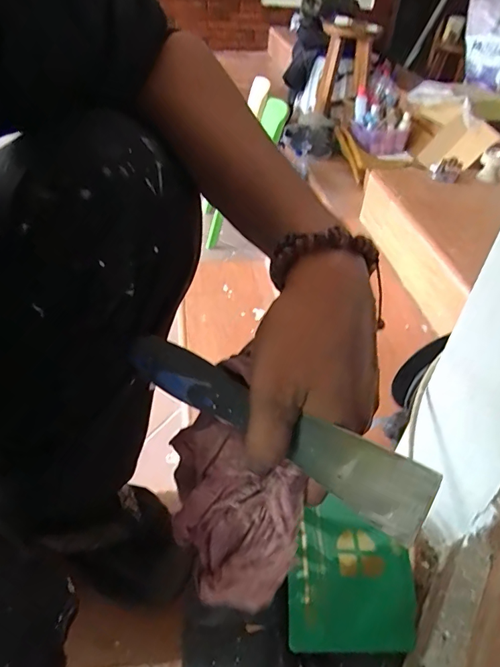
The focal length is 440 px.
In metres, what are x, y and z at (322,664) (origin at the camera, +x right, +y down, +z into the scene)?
(0.074, 0.337, 0.445)

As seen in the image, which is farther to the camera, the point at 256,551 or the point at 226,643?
the point at 226,643

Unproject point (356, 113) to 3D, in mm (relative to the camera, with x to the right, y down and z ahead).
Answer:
(531, -1101, 2189)

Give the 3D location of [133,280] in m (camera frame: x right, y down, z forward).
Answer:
(-0.077, -0.035, 0.290)

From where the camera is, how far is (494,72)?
2073 mm

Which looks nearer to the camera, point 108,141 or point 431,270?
point 108,141

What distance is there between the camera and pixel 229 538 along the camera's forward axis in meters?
0.28

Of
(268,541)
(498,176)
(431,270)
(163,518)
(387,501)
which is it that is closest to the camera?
(387,501)

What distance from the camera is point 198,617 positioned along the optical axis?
0.46 meters

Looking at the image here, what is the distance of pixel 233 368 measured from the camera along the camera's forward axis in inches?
10.59

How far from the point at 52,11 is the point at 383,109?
2259mm

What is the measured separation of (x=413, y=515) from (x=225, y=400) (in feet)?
0.37

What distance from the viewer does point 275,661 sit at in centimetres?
42.0

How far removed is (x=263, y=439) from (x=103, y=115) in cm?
20.8

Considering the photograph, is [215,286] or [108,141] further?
[215,286]

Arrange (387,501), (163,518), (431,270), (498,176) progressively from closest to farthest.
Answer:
(387,501)
(163,518)
(431,270)
(498,176)

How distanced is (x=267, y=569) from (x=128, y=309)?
0.19 m

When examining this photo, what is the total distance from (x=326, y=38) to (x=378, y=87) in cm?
37.9

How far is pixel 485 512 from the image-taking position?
454 mm

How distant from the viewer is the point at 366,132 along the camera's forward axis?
1989 mm

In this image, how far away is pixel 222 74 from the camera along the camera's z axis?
306mm

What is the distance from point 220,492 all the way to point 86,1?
28.4cm

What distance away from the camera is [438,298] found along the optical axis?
42.48 inches
